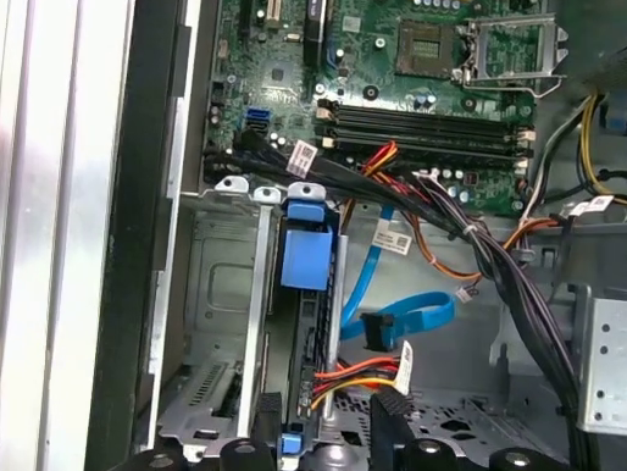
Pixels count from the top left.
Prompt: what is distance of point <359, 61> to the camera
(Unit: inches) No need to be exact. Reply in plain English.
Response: The range from the camera to point <359, 61> is 14 inches.

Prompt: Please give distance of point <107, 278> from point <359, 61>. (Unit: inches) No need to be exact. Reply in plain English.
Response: Straight-line distance, point <107, 278> to point <359, 61>: 10 inches.

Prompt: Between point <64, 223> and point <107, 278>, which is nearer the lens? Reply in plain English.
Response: Comparing point <107, 278> and point <64, 223>, the smaller distance from the camera belongs to point <107, 278>.

